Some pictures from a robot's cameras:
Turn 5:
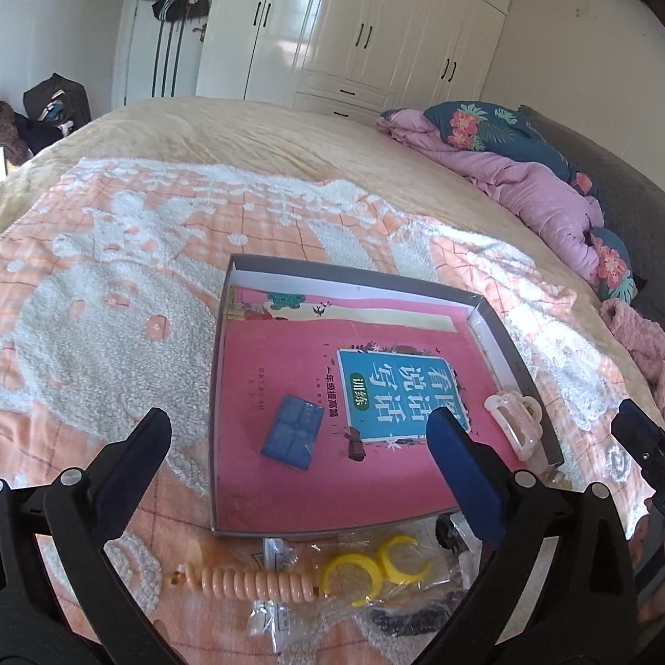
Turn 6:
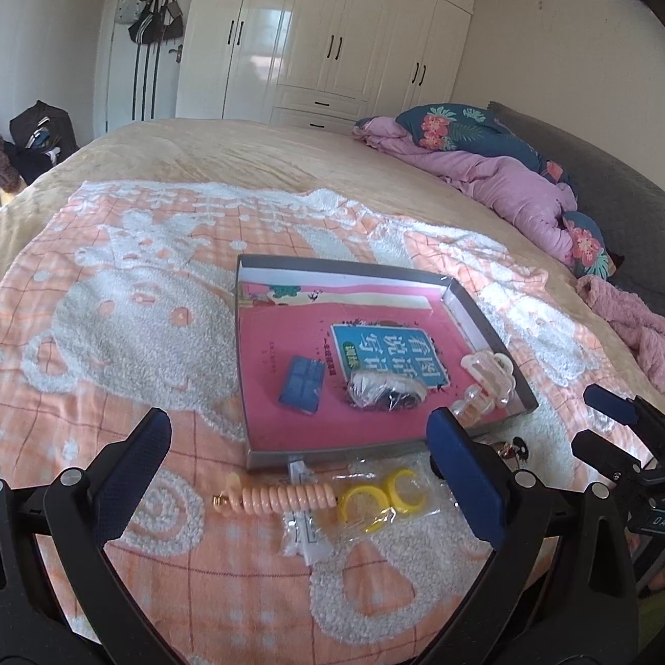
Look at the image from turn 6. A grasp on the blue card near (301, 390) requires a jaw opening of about 2.9 centimetres.
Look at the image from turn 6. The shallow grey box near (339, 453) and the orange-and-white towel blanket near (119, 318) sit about 24.6 centimetres from each other.
